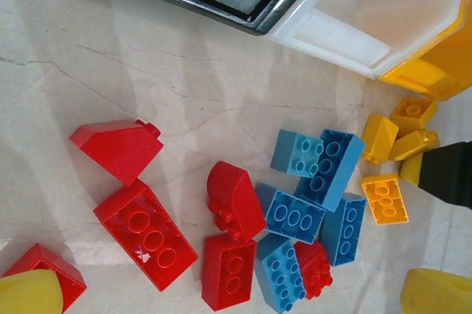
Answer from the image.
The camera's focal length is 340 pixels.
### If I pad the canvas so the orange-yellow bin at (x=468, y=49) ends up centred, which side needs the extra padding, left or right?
right

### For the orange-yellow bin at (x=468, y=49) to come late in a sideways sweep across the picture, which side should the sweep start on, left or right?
left

